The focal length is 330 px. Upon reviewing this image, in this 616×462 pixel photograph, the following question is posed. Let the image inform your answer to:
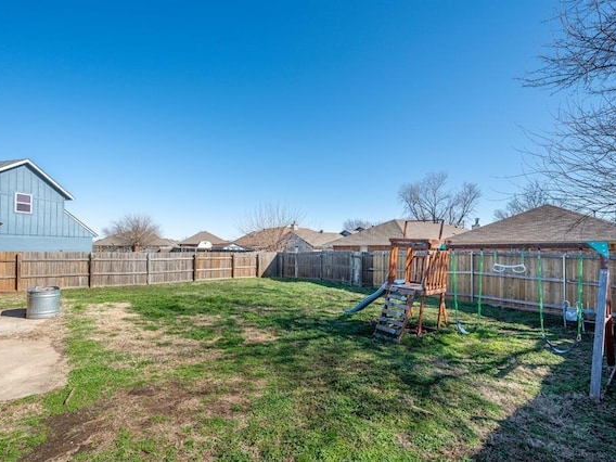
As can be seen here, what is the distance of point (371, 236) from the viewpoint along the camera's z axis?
24718 mm

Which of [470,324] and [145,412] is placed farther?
[470,324]

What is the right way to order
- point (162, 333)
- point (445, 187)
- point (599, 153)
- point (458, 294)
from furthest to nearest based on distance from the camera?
point (445, 187) > point (458, 294) > point (162, 333) > point (599, 153)

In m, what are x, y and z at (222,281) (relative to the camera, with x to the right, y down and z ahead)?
(-4.36, 2.58, 16.69)

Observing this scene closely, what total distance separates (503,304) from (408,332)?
5416 millimetres

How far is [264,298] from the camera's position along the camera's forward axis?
36.2 ft

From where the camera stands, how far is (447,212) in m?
39.7

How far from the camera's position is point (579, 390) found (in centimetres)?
431

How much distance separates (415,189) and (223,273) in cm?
3004

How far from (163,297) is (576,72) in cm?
1144

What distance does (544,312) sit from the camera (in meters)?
9.64

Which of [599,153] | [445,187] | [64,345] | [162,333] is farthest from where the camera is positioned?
[445,187]

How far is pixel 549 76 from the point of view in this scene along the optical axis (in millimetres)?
3960

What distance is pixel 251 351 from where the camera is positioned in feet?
18.2

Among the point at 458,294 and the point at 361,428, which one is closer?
the point at 361,428

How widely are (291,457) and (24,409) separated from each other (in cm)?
288

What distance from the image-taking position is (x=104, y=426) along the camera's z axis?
3.05 metres

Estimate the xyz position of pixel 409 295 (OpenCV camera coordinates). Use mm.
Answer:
(2142, 1371, 7061)

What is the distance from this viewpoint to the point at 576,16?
3.57 metres

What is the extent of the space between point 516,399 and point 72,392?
206 inches

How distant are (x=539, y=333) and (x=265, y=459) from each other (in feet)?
23.7

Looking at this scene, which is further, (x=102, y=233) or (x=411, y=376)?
(x=102, y=233)

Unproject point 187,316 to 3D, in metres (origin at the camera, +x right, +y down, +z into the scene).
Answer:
(-3.08, 2.16, 8.28)
